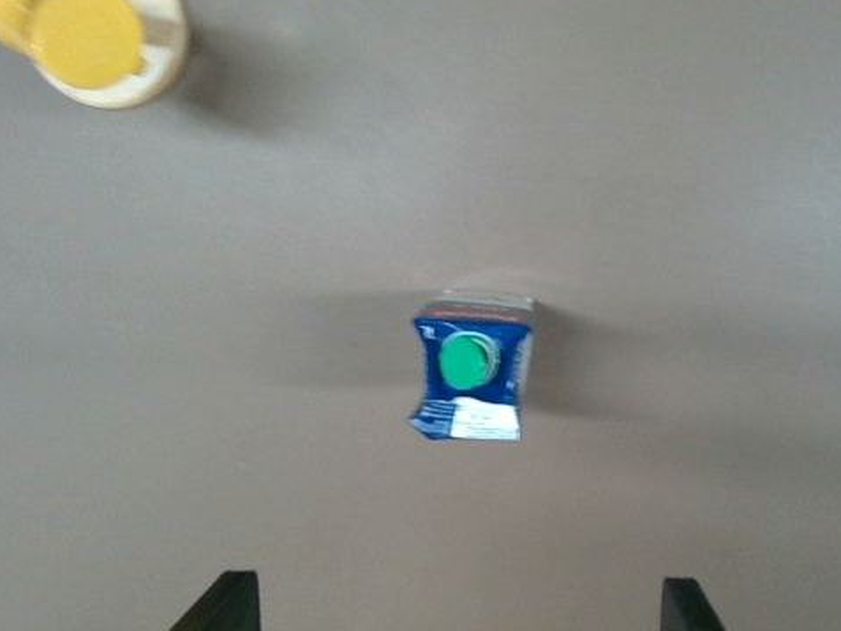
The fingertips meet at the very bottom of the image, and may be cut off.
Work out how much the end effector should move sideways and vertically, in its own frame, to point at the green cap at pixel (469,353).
You'd move 10 mm to the left and 43 mm up.
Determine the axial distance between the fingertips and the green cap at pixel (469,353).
Looks like 237 mm.
